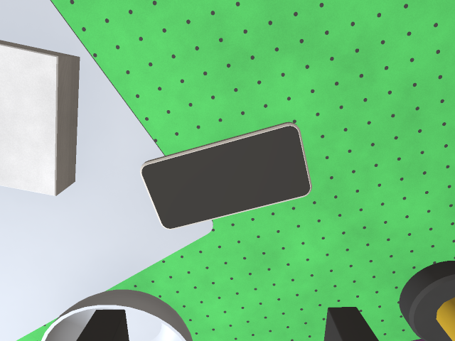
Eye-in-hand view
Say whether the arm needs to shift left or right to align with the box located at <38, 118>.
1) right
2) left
2) left
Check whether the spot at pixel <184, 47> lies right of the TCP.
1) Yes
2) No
2) No
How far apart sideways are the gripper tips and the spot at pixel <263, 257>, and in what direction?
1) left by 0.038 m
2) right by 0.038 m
2) right by 0.038 m
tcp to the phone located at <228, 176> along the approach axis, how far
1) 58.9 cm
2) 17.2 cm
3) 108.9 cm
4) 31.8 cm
2) 17.2 cm
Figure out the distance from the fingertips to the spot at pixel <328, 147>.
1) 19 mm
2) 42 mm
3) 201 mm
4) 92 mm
3) 201 mm
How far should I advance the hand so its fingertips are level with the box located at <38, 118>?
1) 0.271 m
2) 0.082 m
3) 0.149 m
3) 0.149 m
